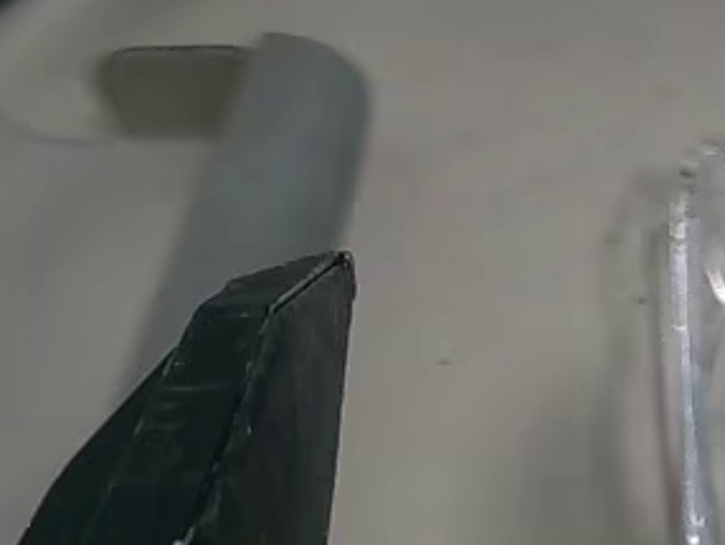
As far as I can tell, the point at <310, 447> is 9 centimetres from the camera.
The point at <683, 186> has a depth from the camera of 18 centimetres.
distance from the point at <282, 244> to the point at <678, 449> is roughly 7 centimetres
